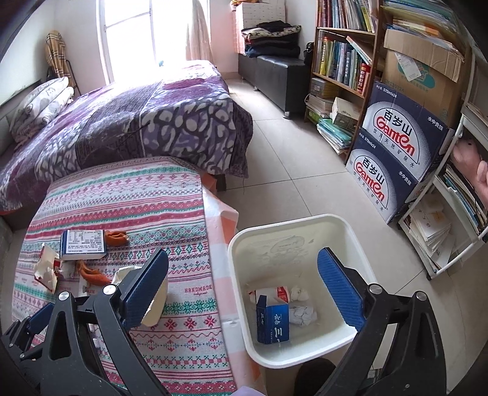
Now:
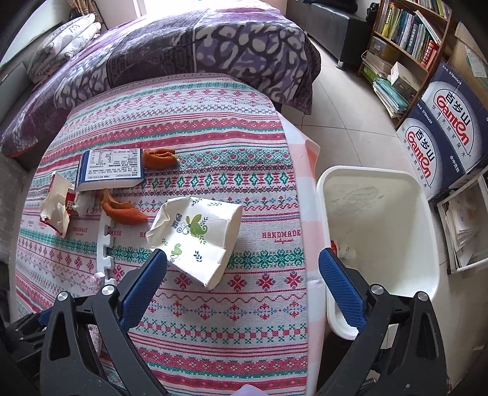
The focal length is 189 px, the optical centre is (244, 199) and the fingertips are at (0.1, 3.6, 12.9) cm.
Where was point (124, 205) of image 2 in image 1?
[94, 272]
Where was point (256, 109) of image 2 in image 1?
[185, 190]
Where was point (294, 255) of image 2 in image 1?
[208, 303]
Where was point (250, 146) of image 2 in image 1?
[176, 224]
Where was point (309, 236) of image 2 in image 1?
[220, 289]
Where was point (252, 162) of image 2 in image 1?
[177, 237]
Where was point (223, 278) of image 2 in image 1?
[160, 321]
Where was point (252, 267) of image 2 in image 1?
[179, 313]
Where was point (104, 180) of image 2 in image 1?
[79, 253]
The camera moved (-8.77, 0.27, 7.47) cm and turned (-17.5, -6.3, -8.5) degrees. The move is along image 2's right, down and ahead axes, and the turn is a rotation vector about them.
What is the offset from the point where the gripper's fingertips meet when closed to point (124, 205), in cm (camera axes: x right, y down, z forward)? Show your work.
In image 1: (94, 272)
Lens distortion: too large to triangulate
Depth by eye ≈ 19.0 cm
Right of the camera ≈ -14.1 cm
Down from the camera ≈ 0.7 cm
From the fingertips = (right, down, depth) - fingertips = (-14.1, 0.7, 19.0) - (0.1, 3.6, 12.9) = (-14.2, -2.9, 6.1) cm
Between the fingers? no
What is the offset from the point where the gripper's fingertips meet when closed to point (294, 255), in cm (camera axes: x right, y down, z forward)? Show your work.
In image 1: (208, 303)
Lens distortion: too large to triangulate
Depth by eye ≈ 18.3 cm
Right of the camera ≈ 5.2 cm
Down from the camera ≈ 5.8 cm
From the fingertips = (right, down, depth) - fingertips = (5.2, 5.8, 18.3) - (0.1, 3.6, 12.9) = (5.1, 2.2, 5.4) cm
Between the fingers? no
